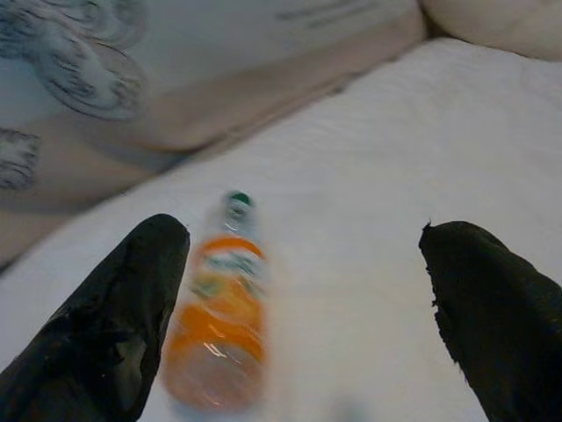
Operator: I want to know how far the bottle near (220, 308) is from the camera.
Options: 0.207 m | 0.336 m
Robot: 0.207 m
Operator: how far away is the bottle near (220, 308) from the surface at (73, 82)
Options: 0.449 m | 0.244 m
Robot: 0.244 m
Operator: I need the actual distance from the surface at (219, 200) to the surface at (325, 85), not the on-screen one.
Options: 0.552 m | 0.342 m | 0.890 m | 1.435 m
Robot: 0.342 m
